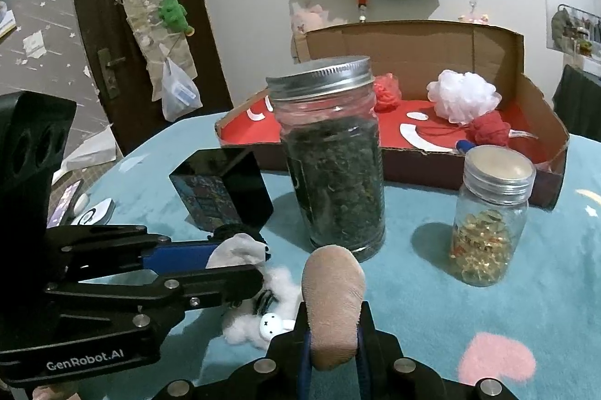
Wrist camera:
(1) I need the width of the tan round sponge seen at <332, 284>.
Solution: roughly 2.1 centimeters
